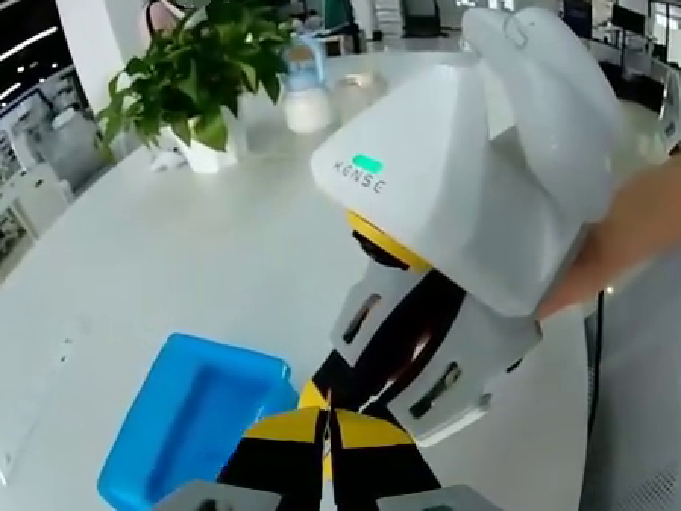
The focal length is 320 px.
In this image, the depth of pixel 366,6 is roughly 4.735 m.
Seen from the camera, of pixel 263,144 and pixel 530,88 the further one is pixel 263,144.
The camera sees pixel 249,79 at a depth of 0.452 m.
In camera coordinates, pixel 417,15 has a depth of 4.745 m.
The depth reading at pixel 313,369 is 0.269 m.
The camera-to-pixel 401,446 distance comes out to 0.080 m.
